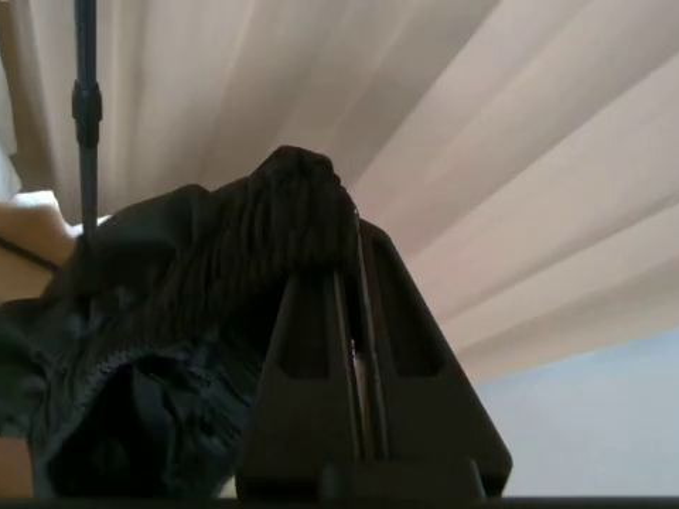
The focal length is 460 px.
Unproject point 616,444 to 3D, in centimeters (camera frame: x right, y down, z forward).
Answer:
(49.4, 34.1, 85.4)

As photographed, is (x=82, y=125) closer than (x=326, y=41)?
Yes

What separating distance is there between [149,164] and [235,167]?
19.8 centimetres

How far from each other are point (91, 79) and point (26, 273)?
897mm

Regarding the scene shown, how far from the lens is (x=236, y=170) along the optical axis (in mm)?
876

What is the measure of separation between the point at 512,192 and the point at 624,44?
0.842 feet

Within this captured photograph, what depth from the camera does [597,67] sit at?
55.3 cm

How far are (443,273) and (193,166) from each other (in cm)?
57.1

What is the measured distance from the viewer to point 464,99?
62.1cm

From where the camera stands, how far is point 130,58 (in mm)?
712

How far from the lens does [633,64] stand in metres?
0.54

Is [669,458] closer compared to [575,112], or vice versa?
[575,112]

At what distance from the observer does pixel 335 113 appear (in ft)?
2.34

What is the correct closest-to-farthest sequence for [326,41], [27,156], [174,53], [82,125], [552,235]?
[82,125], [326,41], [174,53], [552,235], [27,156]

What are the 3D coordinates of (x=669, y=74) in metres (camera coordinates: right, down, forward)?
(0.371, -0.203, 0.541)

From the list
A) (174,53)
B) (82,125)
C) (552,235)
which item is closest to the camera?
(82,125)

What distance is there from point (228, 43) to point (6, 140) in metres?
0.48

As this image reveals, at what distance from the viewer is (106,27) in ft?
2.23

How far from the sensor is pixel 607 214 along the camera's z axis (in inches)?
28.79

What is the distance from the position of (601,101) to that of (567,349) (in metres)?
0.62

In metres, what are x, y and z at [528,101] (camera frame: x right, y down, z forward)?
(0.242, -0.197, 0.609)

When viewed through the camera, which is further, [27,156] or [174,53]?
[27,156]

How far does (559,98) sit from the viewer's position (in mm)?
596
